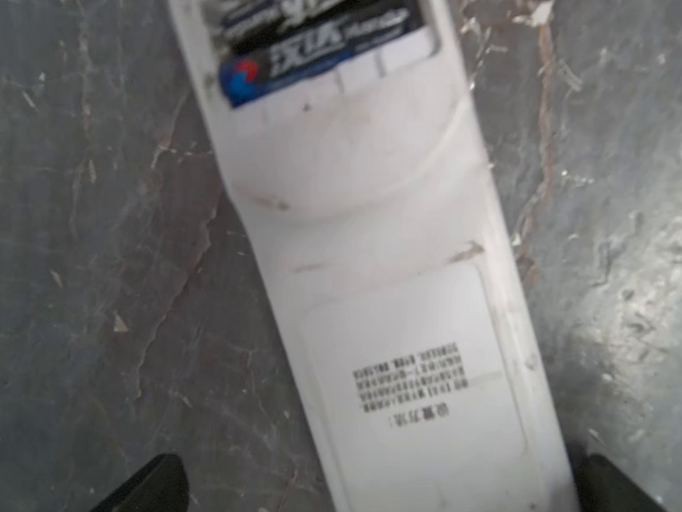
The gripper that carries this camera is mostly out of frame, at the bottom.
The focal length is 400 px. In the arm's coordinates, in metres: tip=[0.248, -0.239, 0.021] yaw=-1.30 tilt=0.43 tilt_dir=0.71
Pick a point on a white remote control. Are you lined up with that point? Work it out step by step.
White remote control: at (393, 258)
Where the gripper would land: (373, 485)
Offset right in the picture ~ 0.005 m
Offset up in the picture ~ 0.052 m
Picture right, in the arm's axes = (cos(yaw), sin(yaw)) = (cos(-1.30), sin(-1.30)) = (0.267, -0.964)
Picture up, in the arm's axes = (-sin(yaw), cos(yaw)) = (0.964, 0.267)
Move = offset right * picture right + offset up * picture up = 0.005 * (0.267, -0.964) + 0.052 * (0.964, 0.267) = (0.051, 0.009) m
New position = tip + move = (0.248, -0.239) + (0.051, 0.009) = (0.299, -0.230) m
Distance to move = sqrt(0.051**2 + 0.009**2) = 0.052 m
Lined up (within 0.02 m)? 0.052 >= 0.02, so no
